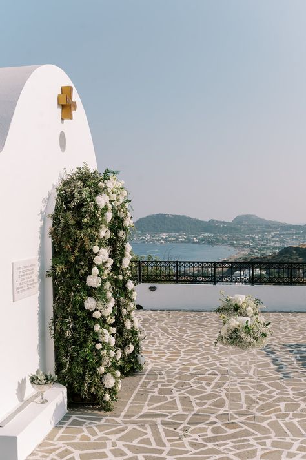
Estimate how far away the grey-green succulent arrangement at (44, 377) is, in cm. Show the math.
Edge pixels: (30, 375), (54, 382)
True size: about 34.0 cm
Size in pixels = sqrt((54 - 30)^2 + (382 - 375)^2) = 25 px
Focal length: about 450 px
Depth = focal length * true size / size in pixels = 450 * 34.0 / 25 = 612.0 cm
